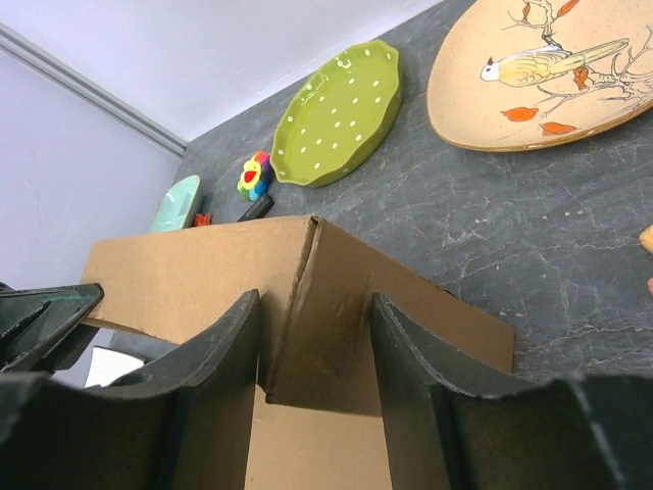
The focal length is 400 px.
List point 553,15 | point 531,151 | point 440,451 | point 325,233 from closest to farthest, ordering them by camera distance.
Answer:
point 440,451 < point 325,233 < point 531,151 < point 553,15

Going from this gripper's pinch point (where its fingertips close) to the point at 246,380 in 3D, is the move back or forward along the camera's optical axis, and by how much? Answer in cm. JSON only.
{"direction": "back", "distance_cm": 3.8}

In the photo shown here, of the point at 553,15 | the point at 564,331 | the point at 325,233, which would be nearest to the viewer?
the point at 325,233

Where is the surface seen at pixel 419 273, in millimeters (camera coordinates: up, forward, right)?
(-21, 316, 75)

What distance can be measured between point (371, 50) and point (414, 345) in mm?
447

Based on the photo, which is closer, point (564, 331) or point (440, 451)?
point (440, 451)

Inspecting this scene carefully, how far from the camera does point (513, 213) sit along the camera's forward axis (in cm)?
28.2

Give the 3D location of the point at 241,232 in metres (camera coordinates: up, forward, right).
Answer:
(0.006, 0.161, -0.033)

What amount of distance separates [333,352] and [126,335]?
0.62m

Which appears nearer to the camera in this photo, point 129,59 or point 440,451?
point 440,451

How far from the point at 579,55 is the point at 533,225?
13.3 cm

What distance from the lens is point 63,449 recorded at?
0.130 feet

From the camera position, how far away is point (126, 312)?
241 millimetres

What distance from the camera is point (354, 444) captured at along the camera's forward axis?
29.0 cm

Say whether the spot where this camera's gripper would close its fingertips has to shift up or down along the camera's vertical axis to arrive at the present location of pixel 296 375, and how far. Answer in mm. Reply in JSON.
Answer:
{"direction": "down", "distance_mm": 20}

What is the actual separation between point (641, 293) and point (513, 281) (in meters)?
0.07

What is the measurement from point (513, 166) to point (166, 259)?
25.0cm

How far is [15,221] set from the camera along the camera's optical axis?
669 millimetres

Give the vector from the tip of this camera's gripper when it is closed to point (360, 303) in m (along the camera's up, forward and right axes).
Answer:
(0.000, -0.006, 0.015)

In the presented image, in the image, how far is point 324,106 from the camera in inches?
19.66

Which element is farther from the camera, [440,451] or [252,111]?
[252,111]

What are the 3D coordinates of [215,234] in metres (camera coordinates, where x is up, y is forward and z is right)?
(0.005, 0.177, -0.048)

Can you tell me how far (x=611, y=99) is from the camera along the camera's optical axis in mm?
255

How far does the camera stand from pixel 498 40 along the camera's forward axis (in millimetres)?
345

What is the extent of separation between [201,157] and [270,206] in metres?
0.32

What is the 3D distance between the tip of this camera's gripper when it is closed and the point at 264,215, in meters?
0.37

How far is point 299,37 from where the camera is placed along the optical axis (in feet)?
1.85
